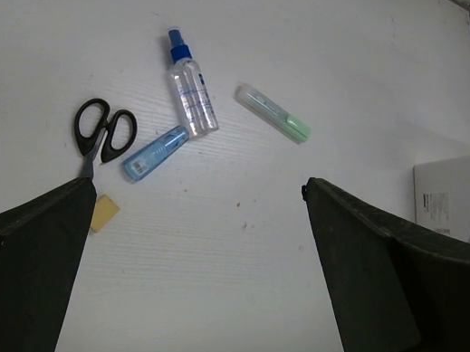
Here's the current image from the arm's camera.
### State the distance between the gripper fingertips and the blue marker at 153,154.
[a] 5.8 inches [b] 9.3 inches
[b]

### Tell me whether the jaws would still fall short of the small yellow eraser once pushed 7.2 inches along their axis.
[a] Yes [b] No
[b]

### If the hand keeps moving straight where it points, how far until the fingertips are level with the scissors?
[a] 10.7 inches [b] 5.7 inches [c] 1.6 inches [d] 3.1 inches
[b]

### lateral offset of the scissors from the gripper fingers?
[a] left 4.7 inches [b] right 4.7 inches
[a]

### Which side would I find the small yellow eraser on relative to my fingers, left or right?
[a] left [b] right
[a]

